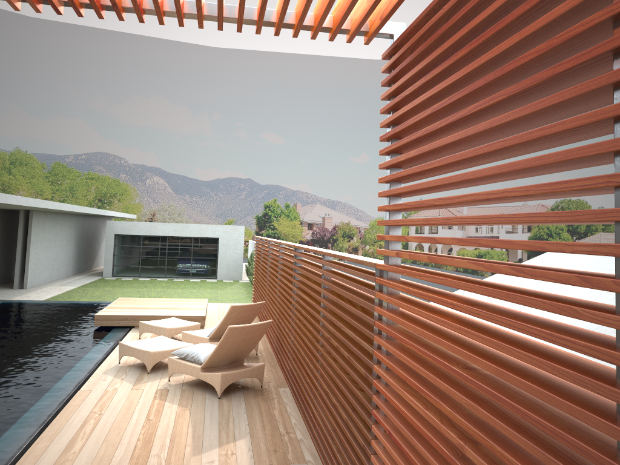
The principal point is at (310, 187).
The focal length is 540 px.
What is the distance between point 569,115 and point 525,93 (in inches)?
6.2

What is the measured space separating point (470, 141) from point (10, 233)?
23.9m

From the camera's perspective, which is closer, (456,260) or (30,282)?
(456,260)

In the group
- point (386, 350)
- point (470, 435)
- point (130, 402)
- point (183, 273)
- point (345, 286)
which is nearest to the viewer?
point (470, 435)

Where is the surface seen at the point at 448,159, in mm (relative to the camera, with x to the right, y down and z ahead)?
(587, -119, 2268)

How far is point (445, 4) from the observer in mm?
2500

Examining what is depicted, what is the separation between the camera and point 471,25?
2.12 m

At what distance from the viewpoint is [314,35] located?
3186 millimetres

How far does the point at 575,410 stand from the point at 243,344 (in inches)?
211

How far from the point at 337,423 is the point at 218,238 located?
23.8 m

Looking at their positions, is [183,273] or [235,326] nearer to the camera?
[235,326]

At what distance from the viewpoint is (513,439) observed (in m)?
1.68

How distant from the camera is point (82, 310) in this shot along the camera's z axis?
1176 centimetres

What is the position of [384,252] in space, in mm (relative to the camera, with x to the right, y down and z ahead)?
(427, 371, 3077)

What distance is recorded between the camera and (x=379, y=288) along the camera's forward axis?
327 cm

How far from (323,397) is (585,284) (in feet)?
11.6

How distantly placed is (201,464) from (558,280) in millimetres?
3809

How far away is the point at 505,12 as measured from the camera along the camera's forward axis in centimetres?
195

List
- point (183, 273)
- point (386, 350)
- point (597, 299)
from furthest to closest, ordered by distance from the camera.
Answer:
point (183, 273)
point (597, 299)
point (386, 350)

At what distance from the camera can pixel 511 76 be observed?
6.14ft

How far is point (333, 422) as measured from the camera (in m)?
4.12

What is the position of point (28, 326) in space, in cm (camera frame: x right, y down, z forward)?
(-519, 255, 984)

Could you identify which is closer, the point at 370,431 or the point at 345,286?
the point at 370,431
